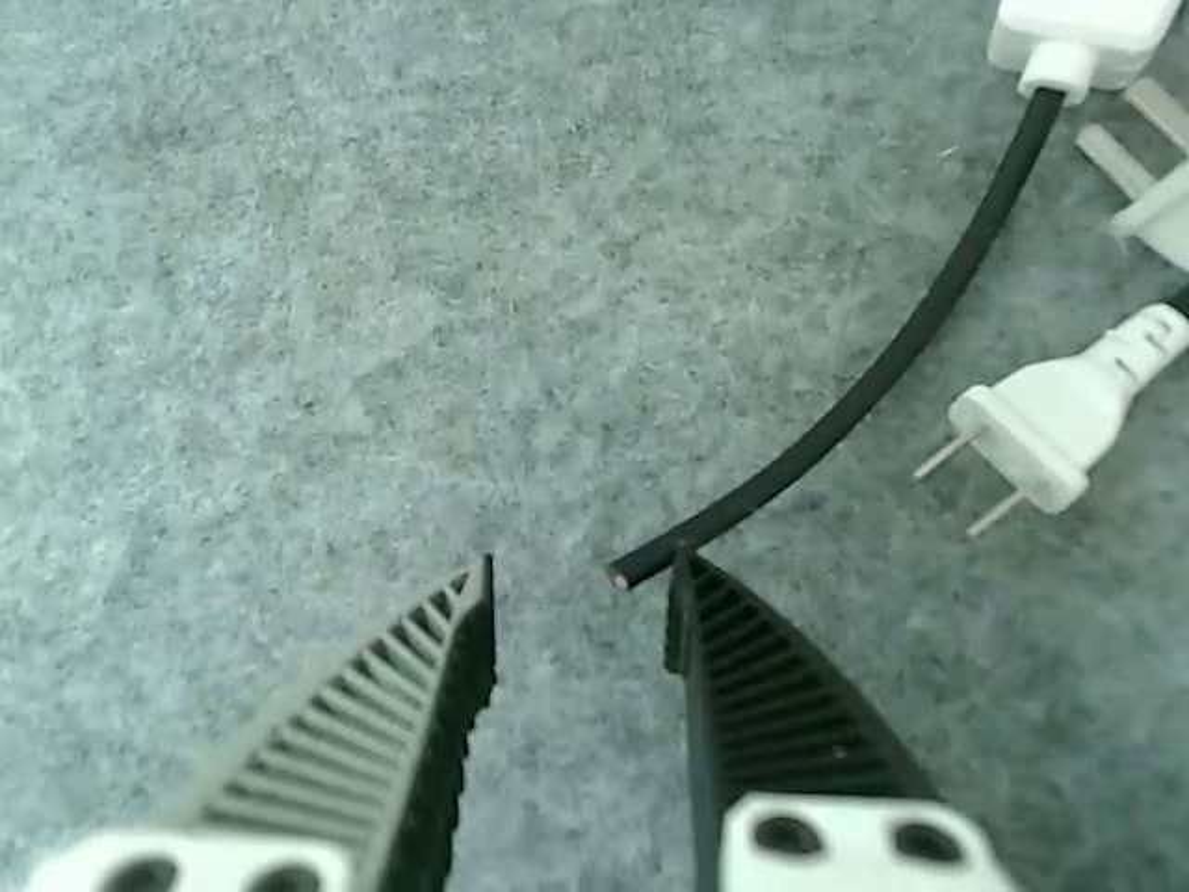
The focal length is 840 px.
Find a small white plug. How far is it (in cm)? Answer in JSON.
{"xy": [1050, 419], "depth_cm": 13.8}
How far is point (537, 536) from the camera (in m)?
0.16
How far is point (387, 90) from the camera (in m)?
0.20
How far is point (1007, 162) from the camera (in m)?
0.16
